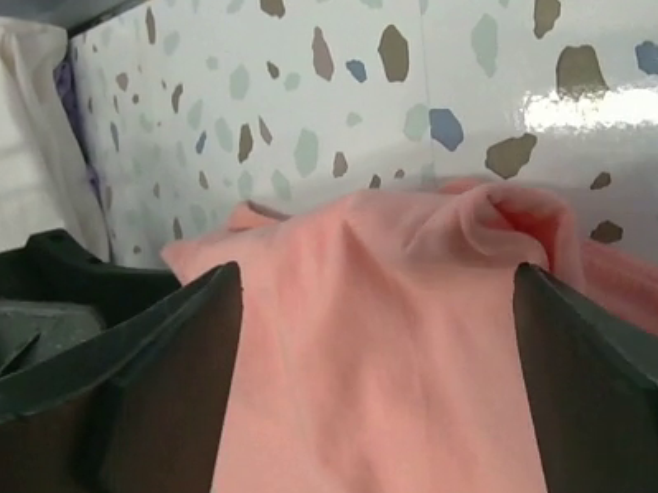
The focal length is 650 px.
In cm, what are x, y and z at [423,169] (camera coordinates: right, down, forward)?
(3.1, -2.5, 21.0)

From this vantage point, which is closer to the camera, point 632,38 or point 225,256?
point 632,38

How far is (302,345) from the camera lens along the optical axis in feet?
0.699

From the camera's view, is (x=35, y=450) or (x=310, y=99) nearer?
(x=35, y=450)

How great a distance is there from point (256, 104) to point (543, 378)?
198 mm

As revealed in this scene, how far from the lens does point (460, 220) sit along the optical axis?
0.496 ft

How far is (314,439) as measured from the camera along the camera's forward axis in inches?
8.78

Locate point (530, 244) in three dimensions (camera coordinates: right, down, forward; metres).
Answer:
(0.047, 0.000, 0.150)

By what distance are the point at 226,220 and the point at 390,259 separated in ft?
0.529

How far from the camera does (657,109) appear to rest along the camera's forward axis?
0.469 ft

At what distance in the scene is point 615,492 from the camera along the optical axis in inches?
3.38

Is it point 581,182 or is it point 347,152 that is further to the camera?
point 347,152

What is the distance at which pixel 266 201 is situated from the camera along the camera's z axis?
296 mm

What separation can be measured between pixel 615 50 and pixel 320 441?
151mm

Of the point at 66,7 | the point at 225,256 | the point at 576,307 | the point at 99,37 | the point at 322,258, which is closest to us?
the point at 576,307

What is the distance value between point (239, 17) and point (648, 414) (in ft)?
0.830

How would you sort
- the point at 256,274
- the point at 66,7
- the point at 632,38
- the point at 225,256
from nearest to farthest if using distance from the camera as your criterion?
the point at 632,38 → the point at 256,274 → the point at 225,256 → the point at 66,7

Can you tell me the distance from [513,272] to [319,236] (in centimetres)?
6.8

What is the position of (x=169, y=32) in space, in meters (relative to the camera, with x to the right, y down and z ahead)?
(-0.084, -0.113, 0.342)

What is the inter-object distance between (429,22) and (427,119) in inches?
1.19

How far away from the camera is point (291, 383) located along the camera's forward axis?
229mm

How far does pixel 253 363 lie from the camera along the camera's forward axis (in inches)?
10.36

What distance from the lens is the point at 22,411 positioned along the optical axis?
0.067 m
